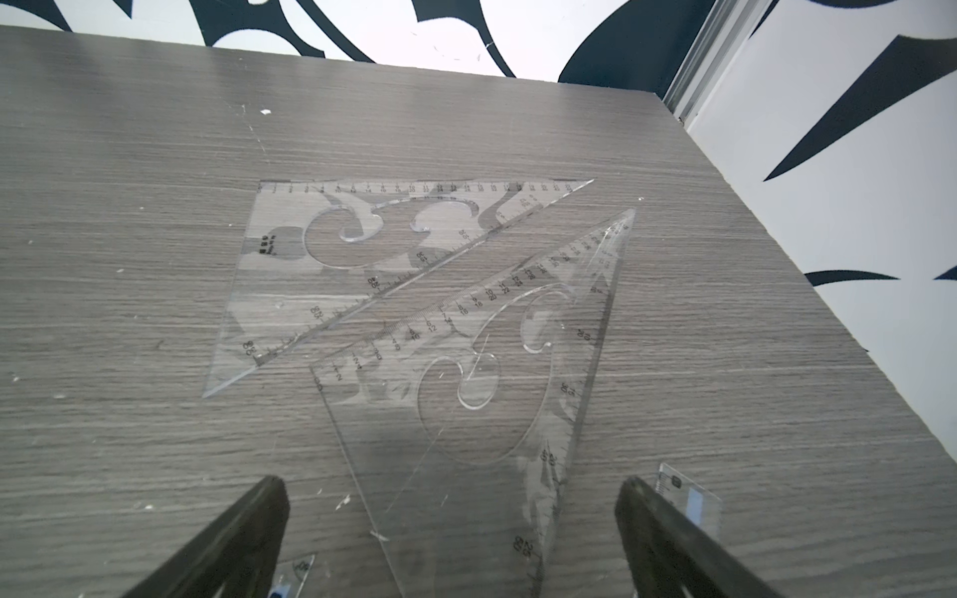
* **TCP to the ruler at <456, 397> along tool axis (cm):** 5.9
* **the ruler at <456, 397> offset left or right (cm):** 0.4 left
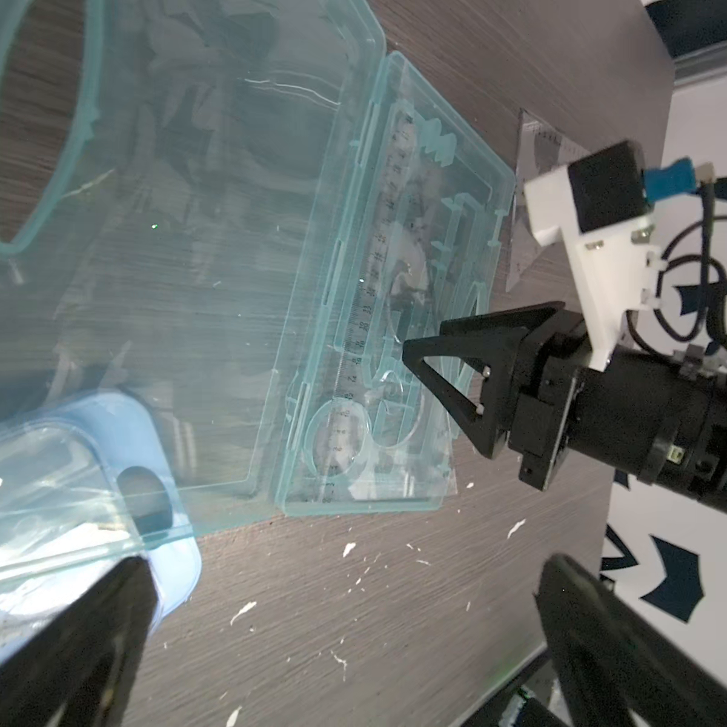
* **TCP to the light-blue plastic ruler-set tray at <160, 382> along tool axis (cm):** 9.7
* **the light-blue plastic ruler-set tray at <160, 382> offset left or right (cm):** 7.9 left
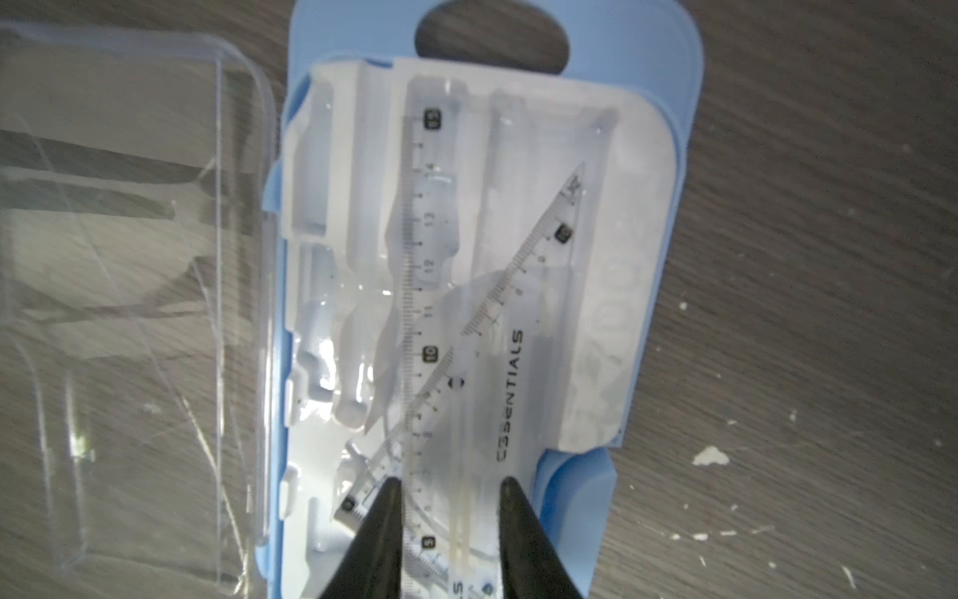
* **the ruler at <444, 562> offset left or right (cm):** 0.6 left
